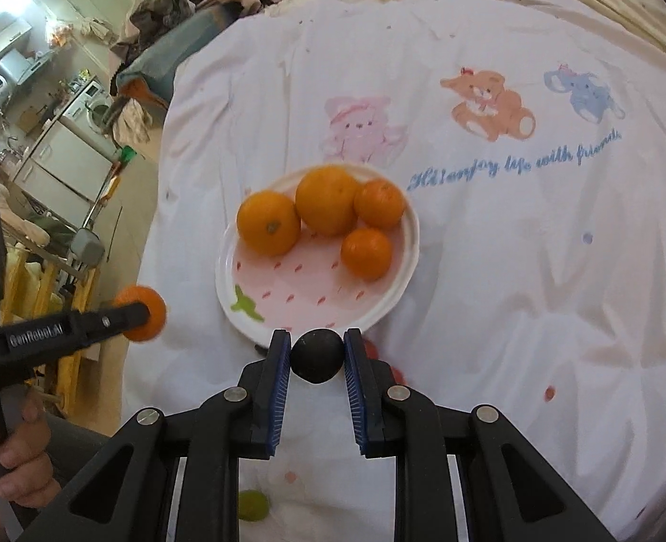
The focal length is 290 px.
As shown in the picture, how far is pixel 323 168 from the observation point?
260 millimetres

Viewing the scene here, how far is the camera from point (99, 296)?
1274 mm

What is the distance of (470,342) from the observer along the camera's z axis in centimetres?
19.2

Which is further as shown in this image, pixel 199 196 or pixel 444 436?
pixel 199 196

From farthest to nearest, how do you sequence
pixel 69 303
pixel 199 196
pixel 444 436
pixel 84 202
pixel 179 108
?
pixel 84 202 → pixel 69 303 → pixel 179 108 → pixel 199 196 → pixel 444 436

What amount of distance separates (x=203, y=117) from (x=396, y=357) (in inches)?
19.38

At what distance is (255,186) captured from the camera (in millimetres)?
343

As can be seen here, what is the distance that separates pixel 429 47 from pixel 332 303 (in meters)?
0.420

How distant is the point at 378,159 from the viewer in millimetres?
298

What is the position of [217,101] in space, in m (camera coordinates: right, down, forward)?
(-0.211, -0.314, 0.451)

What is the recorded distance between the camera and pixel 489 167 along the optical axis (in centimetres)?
24.3

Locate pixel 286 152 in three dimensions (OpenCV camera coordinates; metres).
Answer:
(-0.058, -0.149, 0.347)

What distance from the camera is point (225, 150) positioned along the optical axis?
0.385m

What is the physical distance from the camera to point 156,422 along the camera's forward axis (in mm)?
60

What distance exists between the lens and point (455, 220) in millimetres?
236

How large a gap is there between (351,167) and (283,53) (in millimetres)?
416

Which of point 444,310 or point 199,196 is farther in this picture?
point 199,196

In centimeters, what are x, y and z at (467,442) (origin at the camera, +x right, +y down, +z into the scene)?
(3.7, 4.6, 6.4)

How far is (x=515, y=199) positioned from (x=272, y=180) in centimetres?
26.8

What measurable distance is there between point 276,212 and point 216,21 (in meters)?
0.775

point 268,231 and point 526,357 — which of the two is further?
point 268,231

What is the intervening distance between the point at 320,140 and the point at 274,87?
0.197 meters

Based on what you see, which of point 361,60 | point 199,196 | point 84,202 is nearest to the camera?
point 199,196
